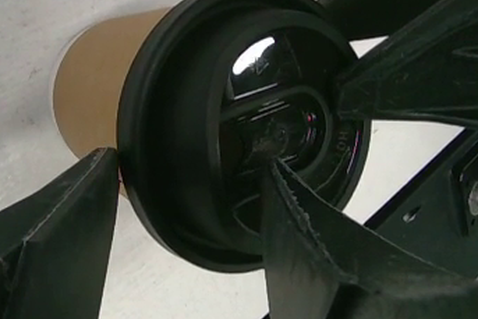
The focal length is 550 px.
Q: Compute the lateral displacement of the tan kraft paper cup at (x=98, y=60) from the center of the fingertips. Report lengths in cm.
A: 3.4 cm to the left
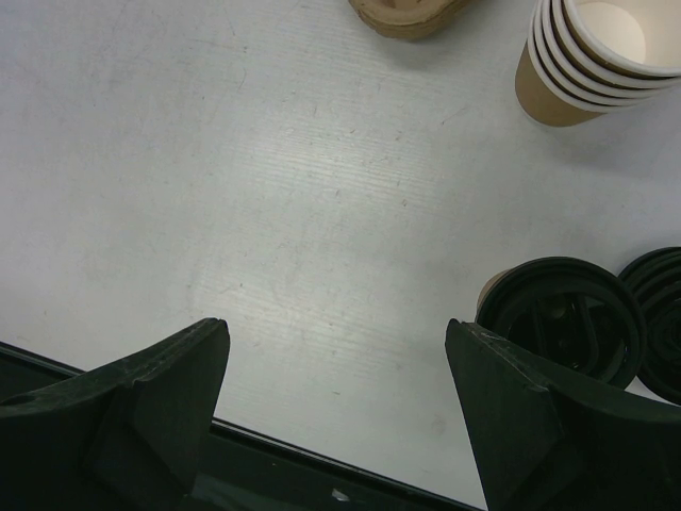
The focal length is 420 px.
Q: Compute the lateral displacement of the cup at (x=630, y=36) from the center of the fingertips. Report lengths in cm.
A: 17.9 cm to the right
